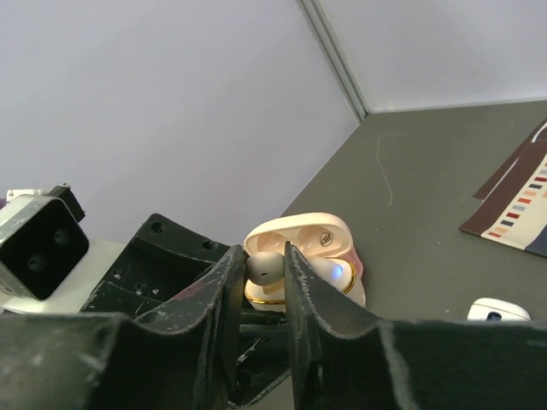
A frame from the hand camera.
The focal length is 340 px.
the spot at (385, 307) depth from viewpoint = 44.3 centimeters.
depth of the spot at (492, 45) = 57.2 centimeters.
the spot at (533, 161) depth = 47.5 centimeters.
